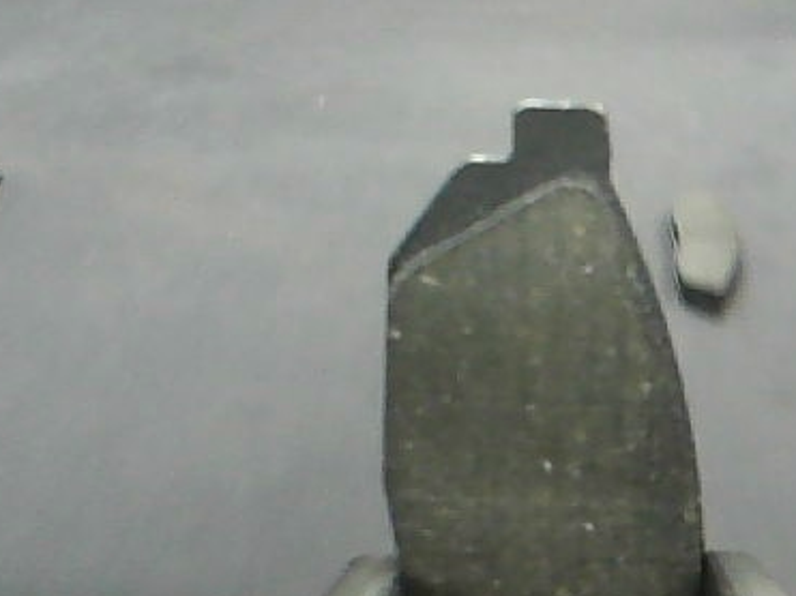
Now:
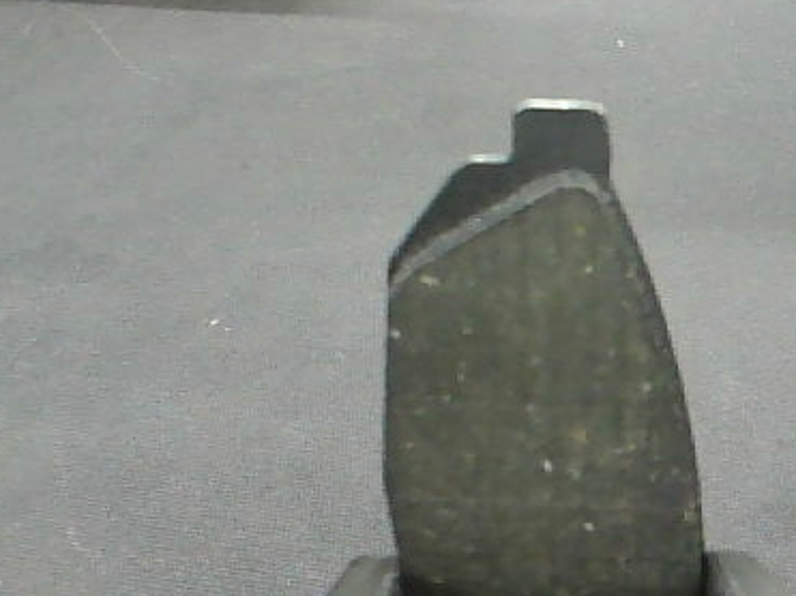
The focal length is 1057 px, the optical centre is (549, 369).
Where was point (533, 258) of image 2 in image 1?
moved
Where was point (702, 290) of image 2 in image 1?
[670, 72]
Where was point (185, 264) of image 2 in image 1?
[289, 70]
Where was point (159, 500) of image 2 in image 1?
[311, 189]
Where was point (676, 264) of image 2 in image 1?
[651, 60]
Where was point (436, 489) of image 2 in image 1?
moved
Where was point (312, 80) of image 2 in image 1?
out of view
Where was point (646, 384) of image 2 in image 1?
moved
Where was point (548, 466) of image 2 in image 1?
moved
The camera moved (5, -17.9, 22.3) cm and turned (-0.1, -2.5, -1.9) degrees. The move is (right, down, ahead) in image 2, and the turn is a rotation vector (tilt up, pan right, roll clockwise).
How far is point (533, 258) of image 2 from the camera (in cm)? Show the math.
Match in image 1: it moved, so can't triangulate
Depth by eye ≈ 11.2 cm
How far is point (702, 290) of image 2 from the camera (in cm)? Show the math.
Match in image 1: (670, 72)
Lens distortion: small
With the camera's turn undone = (670, 72) rotated by (0.1, 2.5, 1.9) degrees = (727, 73)
Parallax in y = 73 - 290 = -217 px
Pixels from centre = 73 - 369 = -296 px
Depth = (focal length * move down - pixels from centre * move ahead) / parallax = (1057 * (-17.9) - (-296) * 22.3) / (-217) = (-18920.3 - (-6600.8)) / (-217) = -12319.5 / (-217) = 56.8 cm
